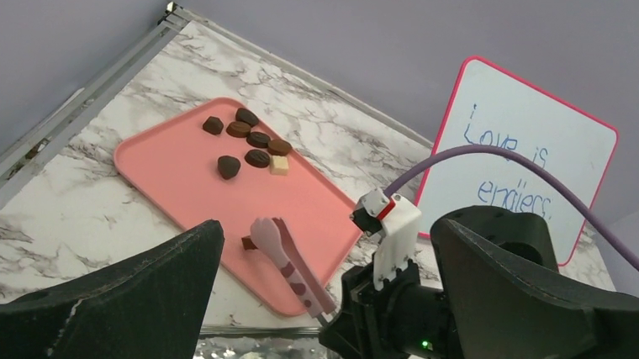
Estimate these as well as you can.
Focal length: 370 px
[request] Were the chocolate at (256, 156) moved across to the gripper's other side, would it appear right of the gripper in the image?
[reply] Yes.
[request] If someone wants the gripper to back off from the chocolate at (256, 156), which way, left or right, should they move it in the camera's view?
[reply] Right.
[request] Which side of the photo is the pink tray at (166, 156) on, right or left?
[reply] Left.
